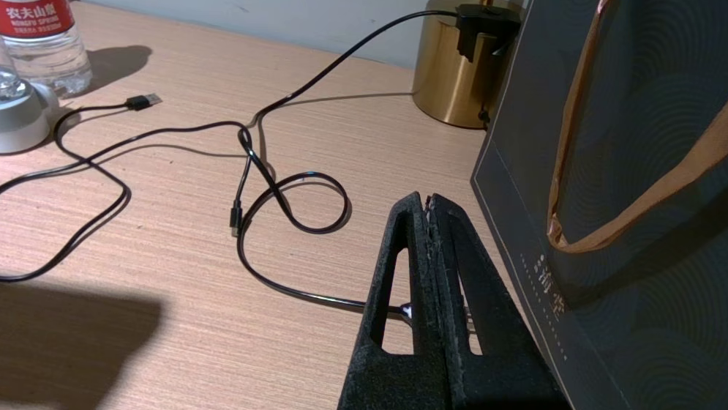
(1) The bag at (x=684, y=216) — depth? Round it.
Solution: 0.20 meters
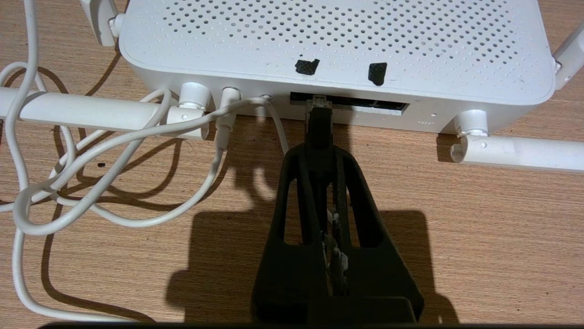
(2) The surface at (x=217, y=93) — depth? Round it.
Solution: 0.14 meters
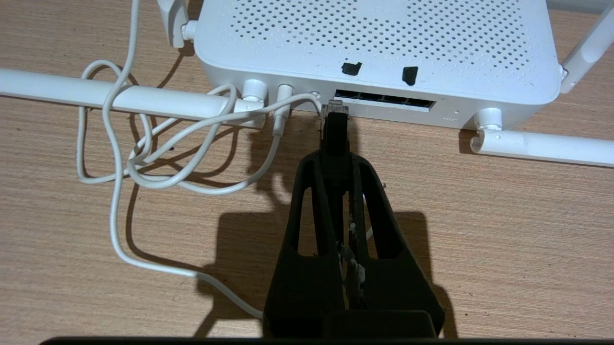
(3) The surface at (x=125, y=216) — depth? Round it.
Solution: 0.17 meters
